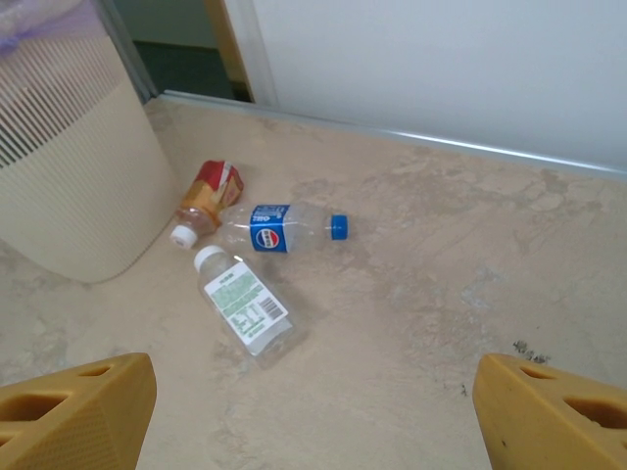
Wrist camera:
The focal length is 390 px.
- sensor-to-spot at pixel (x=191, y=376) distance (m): 0.40
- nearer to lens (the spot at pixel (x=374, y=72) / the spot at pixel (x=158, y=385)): spot at pixel (x=158, y=385)
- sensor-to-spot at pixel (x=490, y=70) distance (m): 0.55
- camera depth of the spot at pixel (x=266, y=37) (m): 0.71
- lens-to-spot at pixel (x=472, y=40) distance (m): 0.53
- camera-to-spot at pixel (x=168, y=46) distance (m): 3.04
